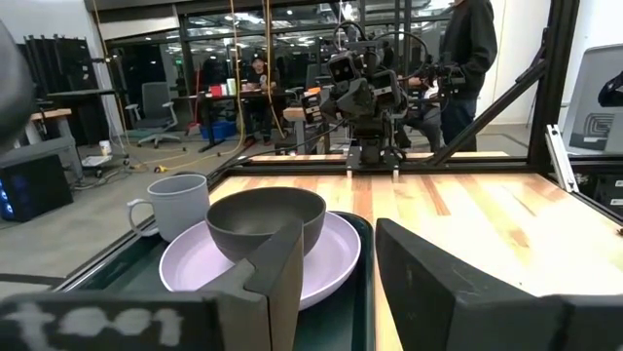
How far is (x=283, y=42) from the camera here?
4.658m

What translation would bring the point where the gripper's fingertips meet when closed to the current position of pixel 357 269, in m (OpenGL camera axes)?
(0.046, -0.097, -0.294)

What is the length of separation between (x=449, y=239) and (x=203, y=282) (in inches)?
13.80

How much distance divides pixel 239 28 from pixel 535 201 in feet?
15.975

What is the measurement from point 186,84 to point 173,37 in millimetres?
702

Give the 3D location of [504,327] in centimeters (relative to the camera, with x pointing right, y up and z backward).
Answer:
(2.9, -2.2, -4.7)

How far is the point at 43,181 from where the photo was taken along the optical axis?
2.838 m

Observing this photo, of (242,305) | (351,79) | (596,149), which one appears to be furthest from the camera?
(596,149)

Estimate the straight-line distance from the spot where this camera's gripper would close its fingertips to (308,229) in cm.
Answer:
24.6

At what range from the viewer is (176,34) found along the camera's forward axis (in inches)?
187.69

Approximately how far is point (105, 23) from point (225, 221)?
5.911 m

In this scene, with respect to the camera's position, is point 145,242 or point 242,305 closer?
point 242,305

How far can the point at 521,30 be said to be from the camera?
4.514 metres

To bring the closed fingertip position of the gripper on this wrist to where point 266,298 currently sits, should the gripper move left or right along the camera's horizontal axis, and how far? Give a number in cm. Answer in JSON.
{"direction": "left", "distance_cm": 1.9}

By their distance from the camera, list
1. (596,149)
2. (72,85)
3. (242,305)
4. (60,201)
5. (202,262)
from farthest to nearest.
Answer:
(72,85)
(60,201)
(596,149)
(202,262)
(242,305)

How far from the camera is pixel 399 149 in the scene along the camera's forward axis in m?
0.764

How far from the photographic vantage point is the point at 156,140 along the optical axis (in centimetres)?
545.2

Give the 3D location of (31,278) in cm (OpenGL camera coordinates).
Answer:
(-175.4, -61.9, -194.0)

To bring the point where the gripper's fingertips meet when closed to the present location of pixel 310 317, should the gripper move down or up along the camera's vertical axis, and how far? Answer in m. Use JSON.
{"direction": "down", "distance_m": 0.129}

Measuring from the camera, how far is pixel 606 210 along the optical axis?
0.527 metres

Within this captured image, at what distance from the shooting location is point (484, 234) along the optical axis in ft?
1.568

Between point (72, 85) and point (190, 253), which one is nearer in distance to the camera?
point (190, 253)

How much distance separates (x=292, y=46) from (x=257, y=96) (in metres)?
0.905

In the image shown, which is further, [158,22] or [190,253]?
[158,22]

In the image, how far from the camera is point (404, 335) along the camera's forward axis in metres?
0.082

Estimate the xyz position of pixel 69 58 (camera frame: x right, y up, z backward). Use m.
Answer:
(-3.204, 1.569, -4.092)

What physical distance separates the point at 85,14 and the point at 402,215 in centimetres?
584.7
